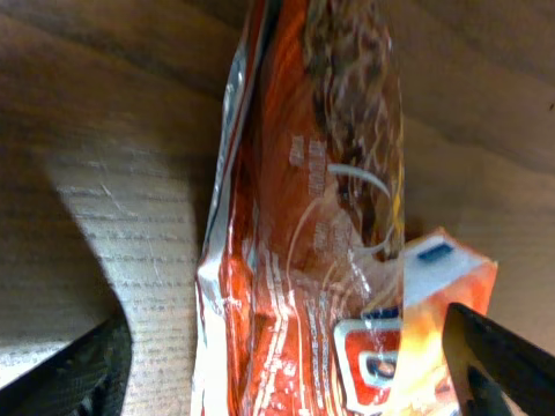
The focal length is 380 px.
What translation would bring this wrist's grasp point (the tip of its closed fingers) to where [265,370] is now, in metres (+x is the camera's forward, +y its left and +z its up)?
(0.002, 0.002, -0.008)

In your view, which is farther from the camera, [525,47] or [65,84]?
[525,47]

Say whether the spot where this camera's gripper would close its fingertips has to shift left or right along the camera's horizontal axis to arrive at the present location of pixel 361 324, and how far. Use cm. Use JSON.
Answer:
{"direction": "right", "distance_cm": 1.9}

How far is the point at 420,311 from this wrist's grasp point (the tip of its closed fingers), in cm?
4.2

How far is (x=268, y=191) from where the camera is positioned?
0.071 metres

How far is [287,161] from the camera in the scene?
0.065m

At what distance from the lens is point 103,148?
0.077 m

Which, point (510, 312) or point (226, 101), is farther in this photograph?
point (510, 312)

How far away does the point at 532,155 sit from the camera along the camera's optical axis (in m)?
0.144

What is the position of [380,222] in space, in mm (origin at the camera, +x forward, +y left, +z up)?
(69, -19, -3)

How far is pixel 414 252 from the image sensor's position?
12.2 cm

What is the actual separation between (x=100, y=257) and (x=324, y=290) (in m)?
0.052

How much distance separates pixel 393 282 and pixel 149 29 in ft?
0.228

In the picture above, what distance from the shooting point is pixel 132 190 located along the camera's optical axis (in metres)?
0.083

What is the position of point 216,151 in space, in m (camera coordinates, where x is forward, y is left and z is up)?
(0.088, 0.014, 0.013)

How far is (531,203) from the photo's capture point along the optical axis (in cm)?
15.8

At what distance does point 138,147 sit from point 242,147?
2.3cm

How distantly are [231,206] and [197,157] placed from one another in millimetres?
14

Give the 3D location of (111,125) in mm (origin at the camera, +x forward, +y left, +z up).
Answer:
(76, 34, 17)

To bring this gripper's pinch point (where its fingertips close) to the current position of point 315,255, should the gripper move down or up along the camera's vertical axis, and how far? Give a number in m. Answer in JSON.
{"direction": "up", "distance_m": 0.025}

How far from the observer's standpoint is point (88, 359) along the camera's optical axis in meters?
0.084

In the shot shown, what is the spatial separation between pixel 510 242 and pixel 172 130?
15.2 cm

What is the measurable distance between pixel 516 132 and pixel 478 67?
0.036 meters

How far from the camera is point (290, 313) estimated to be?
3.30 inches

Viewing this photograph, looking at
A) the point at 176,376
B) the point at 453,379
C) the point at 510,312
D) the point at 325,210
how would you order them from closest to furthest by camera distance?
the point at 325,210, the point at 453,379, the point at 176,376, the point at 510,312

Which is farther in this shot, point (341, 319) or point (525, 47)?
point (525, 47)

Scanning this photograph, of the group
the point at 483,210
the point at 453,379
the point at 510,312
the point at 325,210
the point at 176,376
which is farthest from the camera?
the point at 510,312
